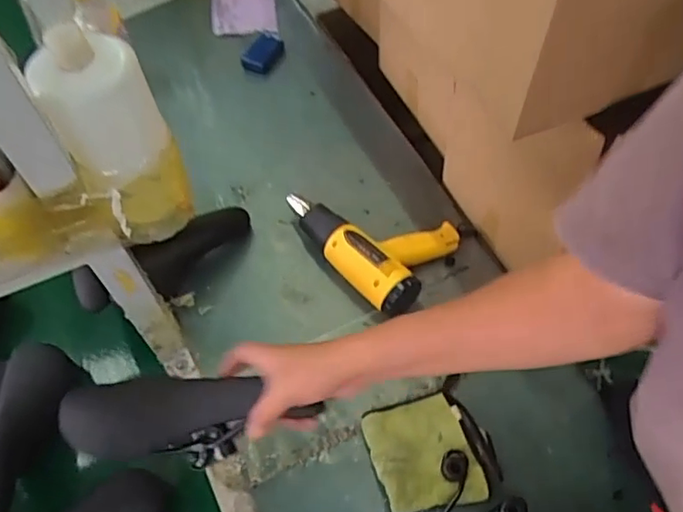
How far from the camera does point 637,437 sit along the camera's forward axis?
468 millimetres

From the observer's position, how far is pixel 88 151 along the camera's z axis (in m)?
0.579

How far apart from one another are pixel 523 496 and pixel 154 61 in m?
1.058

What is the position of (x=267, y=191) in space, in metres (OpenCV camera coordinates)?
(-0.126, -0.108, 1.042)

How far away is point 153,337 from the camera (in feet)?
2.586

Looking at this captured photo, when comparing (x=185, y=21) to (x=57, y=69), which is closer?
(x=57, y=69)

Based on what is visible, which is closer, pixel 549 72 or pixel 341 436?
pixel 549 72

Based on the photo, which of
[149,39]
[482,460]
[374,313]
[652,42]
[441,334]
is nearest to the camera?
[441,334]

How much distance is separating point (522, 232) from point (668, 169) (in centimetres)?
49.3

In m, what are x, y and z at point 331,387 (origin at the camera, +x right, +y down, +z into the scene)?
(-0.008, 0.125, 0.542)

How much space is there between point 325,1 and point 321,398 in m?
1.151

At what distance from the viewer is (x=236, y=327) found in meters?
0.885

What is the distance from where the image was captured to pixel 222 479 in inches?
29.53

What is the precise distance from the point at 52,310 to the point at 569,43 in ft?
2.608

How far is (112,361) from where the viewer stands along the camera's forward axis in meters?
0.971

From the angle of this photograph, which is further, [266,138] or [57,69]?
[266,138]

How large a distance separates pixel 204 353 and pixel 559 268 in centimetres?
56.5

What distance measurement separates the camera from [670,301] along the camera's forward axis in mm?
326

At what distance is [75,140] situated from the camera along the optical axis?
571 mm

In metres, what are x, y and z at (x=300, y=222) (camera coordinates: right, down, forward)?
(-0.064, -0.050, 0.957)

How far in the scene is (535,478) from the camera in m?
0.736

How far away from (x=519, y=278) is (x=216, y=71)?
901 mm

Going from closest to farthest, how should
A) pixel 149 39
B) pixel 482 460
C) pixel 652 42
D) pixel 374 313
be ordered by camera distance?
pixel 652 42
pixel 482 460
pixel 374 313
pixel 149 39
